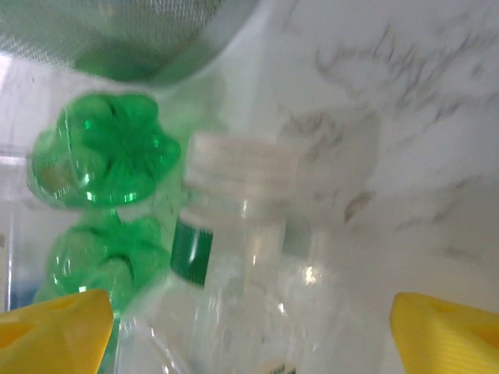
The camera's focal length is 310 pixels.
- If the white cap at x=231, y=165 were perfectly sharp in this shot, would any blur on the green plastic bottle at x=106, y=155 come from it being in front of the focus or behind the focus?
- Behind the focus
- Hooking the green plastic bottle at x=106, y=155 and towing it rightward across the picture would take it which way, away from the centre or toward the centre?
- Toward the centre
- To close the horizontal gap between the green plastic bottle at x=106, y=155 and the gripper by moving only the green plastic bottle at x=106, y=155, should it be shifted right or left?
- Right
